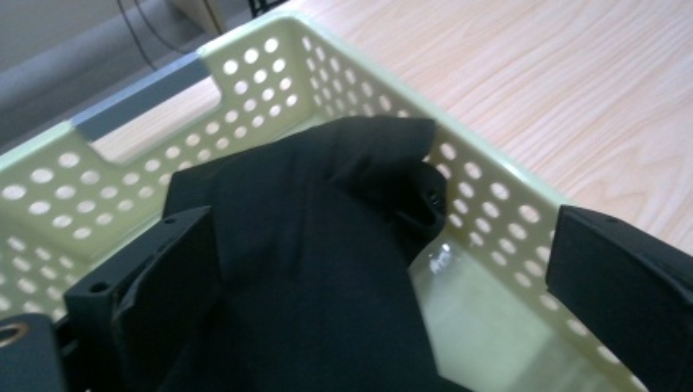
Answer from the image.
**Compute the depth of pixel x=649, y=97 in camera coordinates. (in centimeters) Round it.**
26 centimeters

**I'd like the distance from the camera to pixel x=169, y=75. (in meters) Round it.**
0.21 meters

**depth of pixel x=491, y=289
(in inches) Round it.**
8 inches

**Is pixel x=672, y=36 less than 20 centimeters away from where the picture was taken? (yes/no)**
No

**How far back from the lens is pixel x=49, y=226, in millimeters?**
214 millimeters

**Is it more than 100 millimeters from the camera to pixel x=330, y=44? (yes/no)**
Yes

